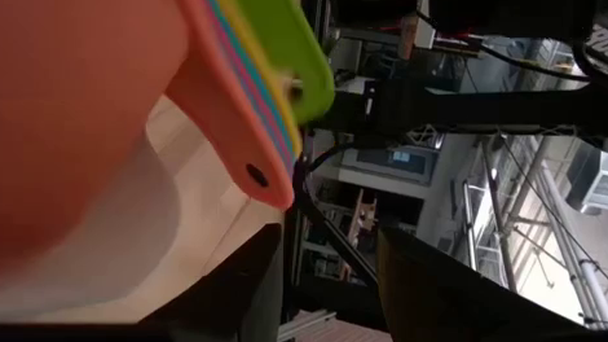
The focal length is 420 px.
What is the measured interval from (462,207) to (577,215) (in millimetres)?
1268

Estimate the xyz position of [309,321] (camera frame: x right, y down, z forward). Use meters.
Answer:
(0.010, 0.263, 0.729)

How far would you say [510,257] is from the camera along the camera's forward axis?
485.1 cm

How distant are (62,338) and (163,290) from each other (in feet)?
0.864

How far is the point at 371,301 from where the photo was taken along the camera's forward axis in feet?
2.449

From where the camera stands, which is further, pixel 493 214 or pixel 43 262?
pixel 493 214

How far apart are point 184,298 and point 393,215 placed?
532.2cm

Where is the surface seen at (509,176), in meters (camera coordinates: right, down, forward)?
(2.426, 0.070, 4.987)

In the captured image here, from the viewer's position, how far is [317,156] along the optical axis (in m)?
0.625

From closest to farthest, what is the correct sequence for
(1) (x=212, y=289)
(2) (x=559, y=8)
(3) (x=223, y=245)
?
(1) (x=212, y=289), (2) (x=559, y=8), (3) (x=223, y=245)

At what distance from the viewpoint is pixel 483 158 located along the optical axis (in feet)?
16.611

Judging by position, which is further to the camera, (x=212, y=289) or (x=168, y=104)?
(x=168, y=104)

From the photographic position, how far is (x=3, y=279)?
144 mm

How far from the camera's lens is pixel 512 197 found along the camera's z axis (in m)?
4.964

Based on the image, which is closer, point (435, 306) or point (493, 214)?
point (435, 306)

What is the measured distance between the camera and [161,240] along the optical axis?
25.8 centimetres

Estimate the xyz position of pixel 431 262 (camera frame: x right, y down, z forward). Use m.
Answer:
(0.025, 0.018, 0.082)

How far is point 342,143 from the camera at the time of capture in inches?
22.96

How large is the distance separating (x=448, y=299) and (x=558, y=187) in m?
4.967

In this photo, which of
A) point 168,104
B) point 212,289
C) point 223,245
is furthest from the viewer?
point 223,245

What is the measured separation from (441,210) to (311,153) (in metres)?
4.865

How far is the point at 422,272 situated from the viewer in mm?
77
